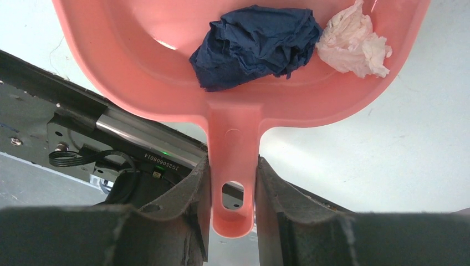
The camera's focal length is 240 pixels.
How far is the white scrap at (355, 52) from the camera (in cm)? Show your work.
Physical span ~ 3.1 cm
Edge pixels: (333, 16), (369, 74)
Span in pixels = sqrt((369 - 333)**2 + (74 - 16)**2) = 68 px
Distance = focal length * physical span / span in pixels = 240 * 3.1 / 68 = 10.9 cm
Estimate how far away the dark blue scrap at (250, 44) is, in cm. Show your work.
Physical span ~ 6.4 cm
Edge pixels: (190, 56), (321, 32)
Span in pixels = sqrt((321 - 190)**2 + (56 - 32)**2) = 133 px
Distance = focal length * physical span / span in pixels = 240 * 6.4 / 133 = 11.5 cm
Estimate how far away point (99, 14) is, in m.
0.108
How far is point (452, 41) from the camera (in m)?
0.119
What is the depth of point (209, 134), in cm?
11.9
